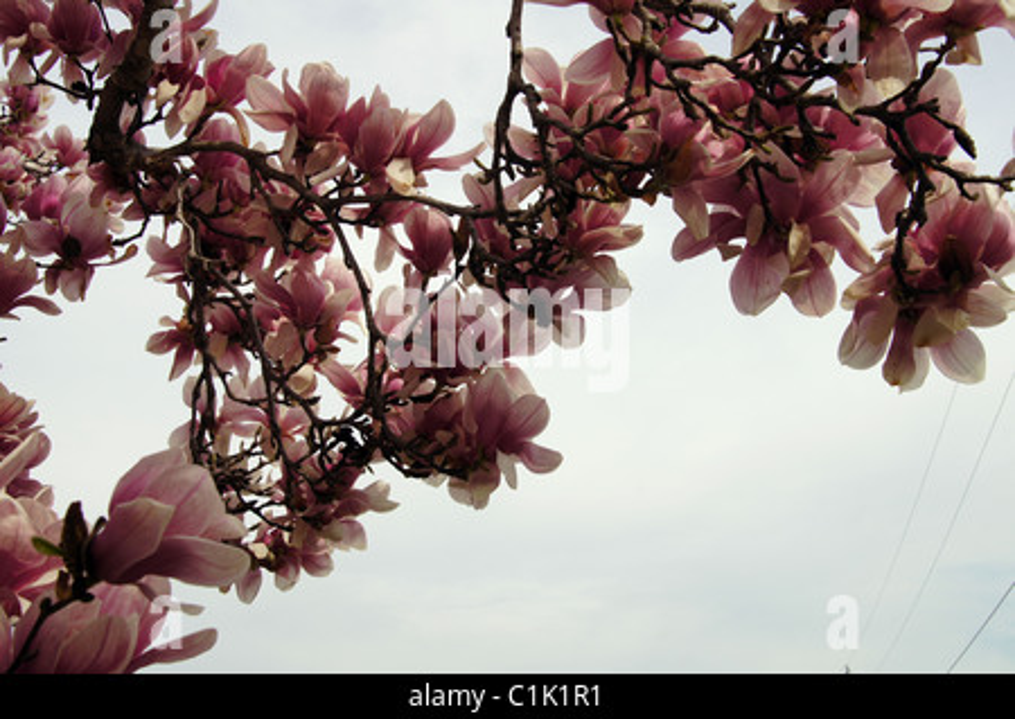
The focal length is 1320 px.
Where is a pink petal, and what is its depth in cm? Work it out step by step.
Position in the image: (197, 562)
Edge pixels: (140, 562), (249, 564)
Apparent size = sqrt((249 - 140)^2 + (564 - 562)^2) = 109 px
True size: about 6.2 cm
Distance = focal length * true size / apparent size = 1320 * 6.2 / 109 = 75.1 cm
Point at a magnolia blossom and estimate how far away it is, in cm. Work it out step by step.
Position in the image: (168, 526)
Edge pixels: (109, 517), (240, 537)
Apparent size = sqrt((240 - 109)^2 + (537 - 517)^2) = 133 px
True size: about 7.6 cm
Distance = focal length * true size / apparent size = 1320 * 7.6 / 133 = 75.4 cm
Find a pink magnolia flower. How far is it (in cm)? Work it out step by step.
Position in the image: (786, 233)
Edge pixels: (677, 260), (867, 192)
Apparent size = sqrt((867 - 677)^2 + (260 - 192)^2) = 202 px
True size: about 15.3 cm
Distance = focal length * true size / apparent size = 1320 * 15.3 / 202 = 100.0 cm
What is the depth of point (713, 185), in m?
1.011
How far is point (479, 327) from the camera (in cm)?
120.3
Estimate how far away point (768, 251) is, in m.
1.017
